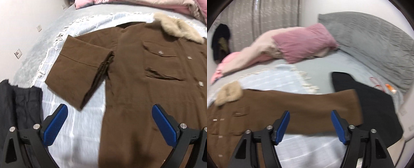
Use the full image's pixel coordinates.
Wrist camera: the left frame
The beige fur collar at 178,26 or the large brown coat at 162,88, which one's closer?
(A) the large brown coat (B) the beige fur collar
A
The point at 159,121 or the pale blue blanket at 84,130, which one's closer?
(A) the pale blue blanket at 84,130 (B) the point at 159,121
B
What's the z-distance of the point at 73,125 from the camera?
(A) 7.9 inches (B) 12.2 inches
A
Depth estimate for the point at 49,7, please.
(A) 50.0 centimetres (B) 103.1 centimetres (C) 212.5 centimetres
B
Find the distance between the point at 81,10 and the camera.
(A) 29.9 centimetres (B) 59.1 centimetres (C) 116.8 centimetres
B
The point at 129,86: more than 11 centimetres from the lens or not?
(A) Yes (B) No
A
